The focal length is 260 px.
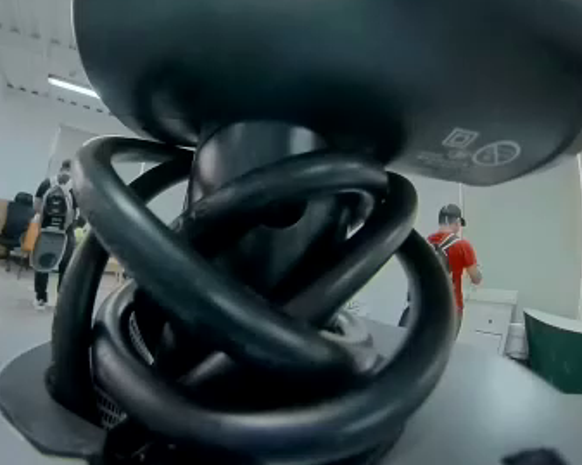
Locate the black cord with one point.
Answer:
(258, 294)

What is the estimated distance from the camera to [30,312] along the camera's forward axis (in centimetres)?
180.4

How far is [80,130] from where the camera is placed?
3219 millimetres

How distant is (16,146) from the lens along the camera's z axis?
2.49 m

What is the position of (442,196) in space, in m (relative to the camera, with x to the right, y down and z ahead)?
(2.037, -0.399, 3.487)

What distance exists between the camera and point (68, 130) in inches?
121.44

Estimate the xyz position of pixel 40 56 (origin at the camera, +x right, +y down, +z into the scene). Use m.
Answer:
(-2.578, -1.821, 1.495)

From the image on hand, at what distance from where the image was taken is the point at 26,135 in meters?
2.58

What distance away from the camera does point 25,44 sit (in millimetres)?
1285

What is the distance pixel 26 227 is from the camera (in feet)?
8.74

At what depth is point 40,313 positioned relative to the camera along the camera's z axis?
187.8 cm
